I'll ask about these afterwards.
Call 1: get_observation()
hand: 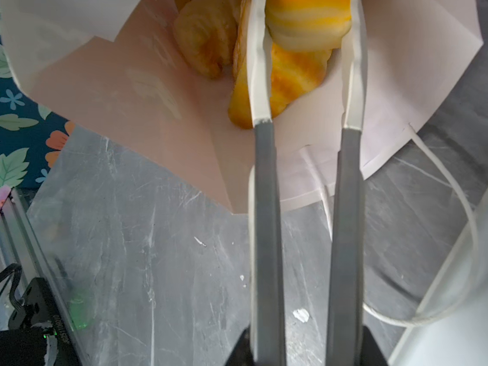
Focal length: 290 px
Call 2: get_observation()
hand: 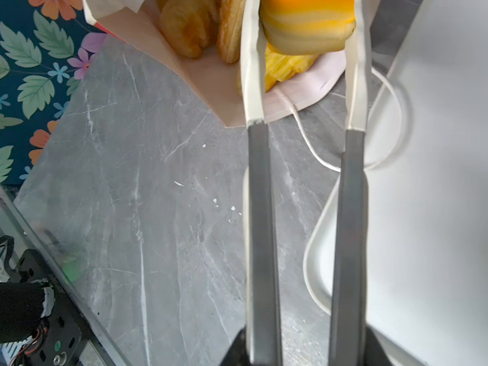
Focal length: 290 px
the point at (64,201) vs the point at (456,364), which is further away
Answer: The point at (64,201).
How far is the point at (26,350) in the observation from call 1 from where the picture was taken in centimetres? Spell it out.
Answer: Thirty-six centimetres.
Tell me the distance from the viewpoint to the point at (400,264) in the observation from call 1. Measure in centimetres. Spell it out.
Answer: Eighteen centimetres.
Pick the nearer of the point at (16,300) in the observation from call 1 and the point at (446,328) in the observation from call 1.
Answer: The point at (446,328) in the observation from call 1.
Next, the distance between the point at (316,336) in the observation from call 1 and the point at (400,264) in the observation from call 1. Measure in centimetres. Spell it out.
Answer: Eight centimetres.
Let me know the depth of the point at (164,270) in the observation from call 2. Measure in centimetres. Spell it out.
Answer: Thirty-five centimetres.
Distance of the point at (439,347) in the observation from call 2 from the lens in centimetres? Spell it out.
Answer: Seventeen centimetres.
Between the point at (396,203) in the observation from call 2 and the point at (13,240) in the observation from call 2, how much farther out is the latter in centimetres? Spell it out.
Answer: Twenty-nine centimetres.
